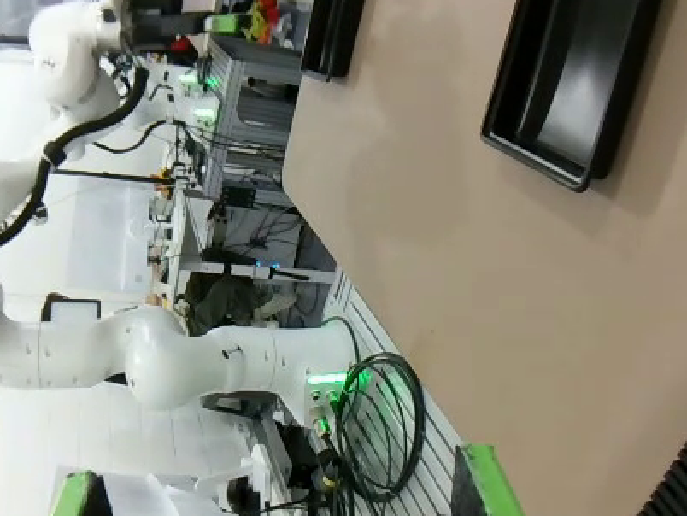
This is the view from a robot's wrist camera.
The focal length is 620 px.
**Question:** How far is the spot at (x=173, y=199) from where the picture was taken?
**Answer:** About 278.9cm.

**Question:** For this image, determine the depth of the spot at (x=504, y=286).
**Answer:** About 50.1cm.

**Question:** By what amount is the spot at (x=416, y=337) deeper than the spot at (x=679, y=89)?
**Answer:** About 28.1cm.

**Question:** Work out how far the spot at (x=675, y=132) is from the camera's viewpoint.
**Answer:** About 34.7cm.

